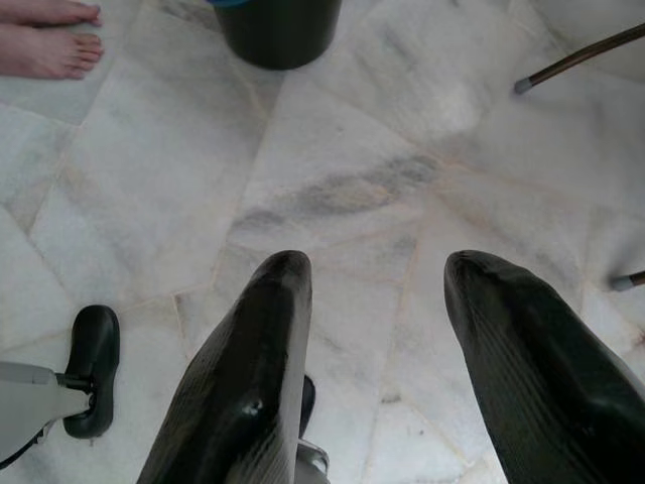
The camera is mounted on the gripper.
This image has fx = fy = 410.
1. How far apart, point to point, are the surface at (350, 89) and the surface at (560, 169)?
44.1 centimetres
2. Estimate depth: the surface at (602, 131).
84.6 centimetres
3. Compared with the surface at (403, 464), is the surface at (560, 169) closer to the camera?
nope
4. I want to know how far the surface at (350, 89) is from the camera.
79.2 centimetres
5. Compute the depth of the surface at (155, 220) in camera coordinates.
71.6 centimetres
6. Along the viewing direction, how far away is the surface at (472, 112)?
80.4 centimetres
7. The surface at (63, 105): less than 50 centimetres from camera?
nope
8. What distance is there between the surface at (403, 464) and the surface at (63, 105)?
86.7 centimetres
